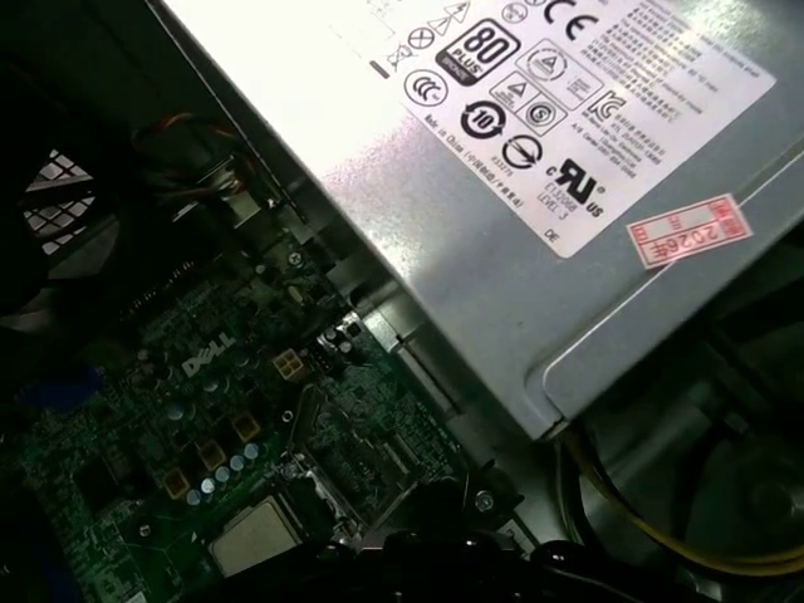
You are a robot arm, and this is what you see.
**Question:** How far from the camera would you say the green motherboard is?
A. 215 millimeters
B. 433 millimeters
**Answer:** A

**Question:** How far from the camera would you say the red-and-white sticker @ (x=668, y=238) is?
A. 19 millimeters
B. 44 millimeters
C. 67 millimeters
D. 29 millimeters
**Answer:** C

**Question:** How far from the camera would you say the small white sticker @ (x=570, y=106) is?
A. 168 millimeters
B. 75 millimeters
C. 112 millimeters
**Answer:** B

